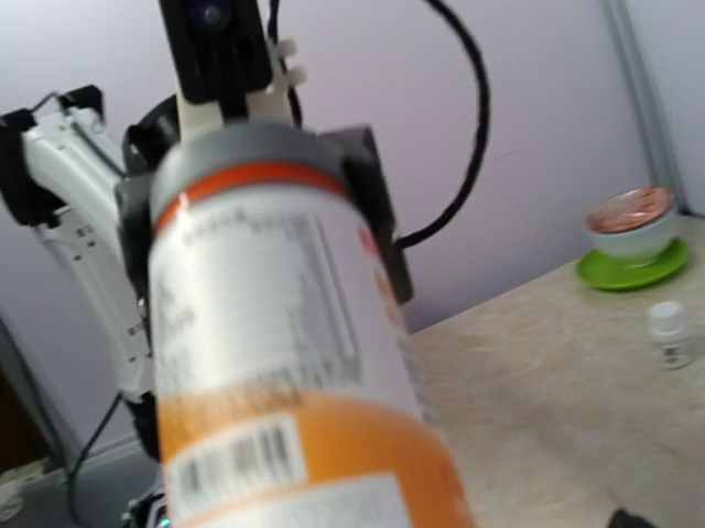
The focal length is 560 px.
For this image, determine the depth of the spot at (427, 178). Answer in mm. 787 millimeters
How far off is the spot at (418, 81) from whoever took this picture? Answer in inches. 29.7 inches
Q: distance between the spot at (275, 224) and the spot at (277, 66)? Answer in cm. 13.4 centimeters
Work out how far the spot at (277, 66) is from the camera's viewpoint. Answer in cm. 21.6 centimeters
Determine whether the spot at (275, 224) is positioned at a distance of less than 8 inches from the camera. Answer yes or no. yes
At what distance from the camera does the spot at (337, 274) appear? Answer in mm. 100 millimeters
